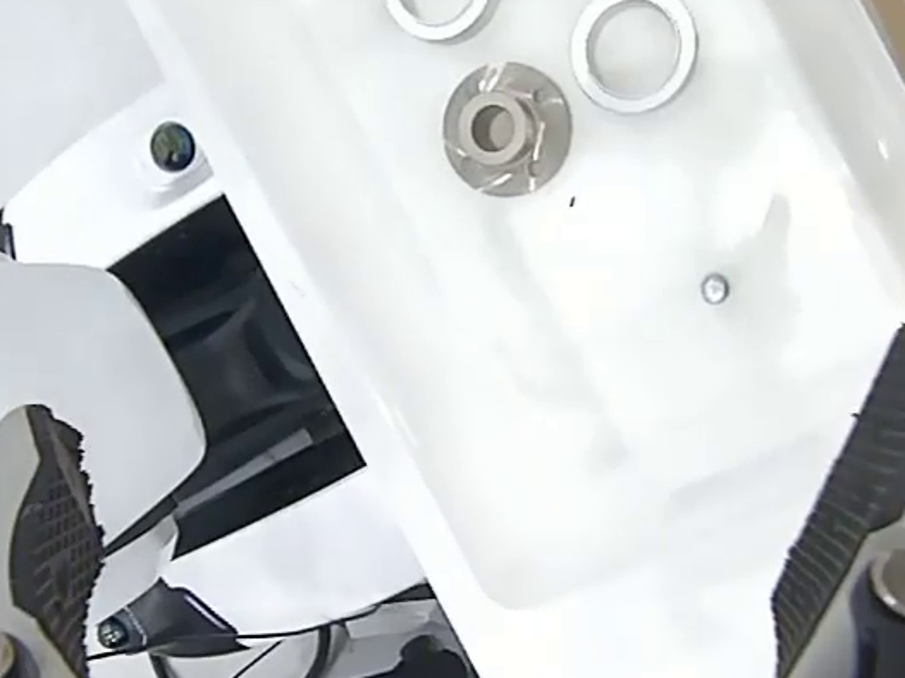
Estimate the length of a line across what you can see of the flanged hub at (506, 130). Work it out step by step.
Physical span ≈ 5.6 cm
Endpoints: (506, 62), (506, 197)
Apparent span = 197 - 62 = 135 px
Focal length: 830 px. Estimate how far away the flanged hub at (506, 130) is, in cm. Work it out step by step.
Distance from the camera = focal length * physical span / apparent span = 830 * 5.6 / 135 = 34.4 cm
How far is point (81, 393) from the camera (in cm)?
43.2
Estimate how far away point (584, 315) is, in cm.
36.8
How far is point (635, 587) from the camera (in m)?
0.39
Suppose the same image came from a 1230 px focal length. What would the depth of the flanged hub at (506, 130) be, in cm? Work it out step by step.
Distance from the camera = focal length * physical span / apparent span = 1230 * 5.6 / 135 = 51.0 cm
